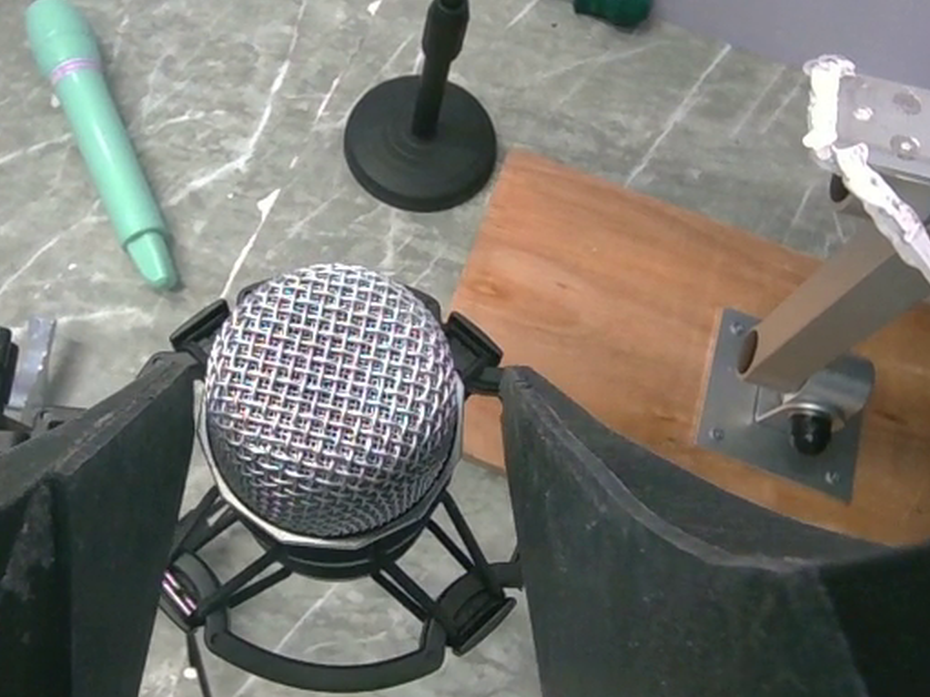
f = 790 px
What is the Euclidean distance from the gripper fingertips to the silver microphone? Tell me briefly.

About 1.4cm from the silver microphone.

Project the fingertip-to-stand at 419,139 vector onto the approach axis: how long is it? Tell me briefly.

About 35.4cm, forward only.

